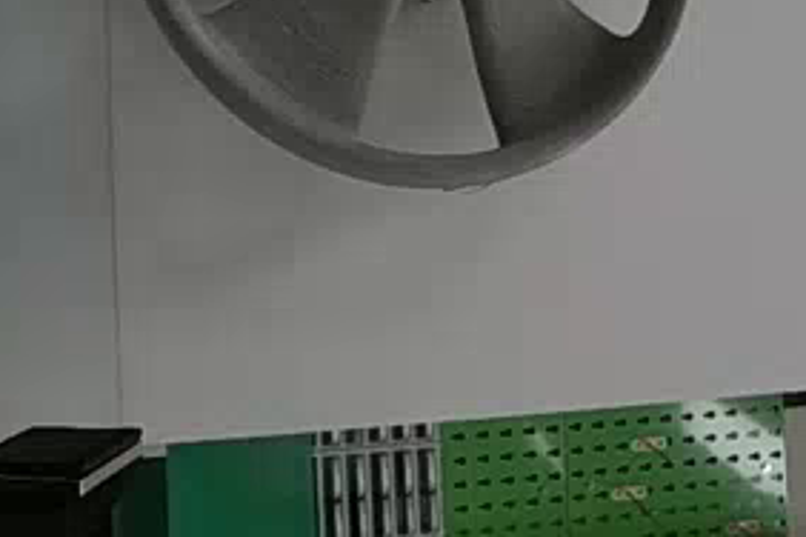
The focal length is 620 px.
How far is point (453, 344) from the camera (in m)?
0.40
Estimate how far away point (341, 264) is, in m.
0.39
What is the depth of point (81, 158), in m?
0.37
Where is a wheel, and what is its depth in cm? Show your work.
Pixel: (281, 49)
Edge pixels: (158, 19), (678, 19)
Apparent size = 678 − 158 = 520 px
Real size ≈ 25.2 cm
Depth = focal length × real size / apparent size = 620 × 25.2 / 520 = 30.0 cm
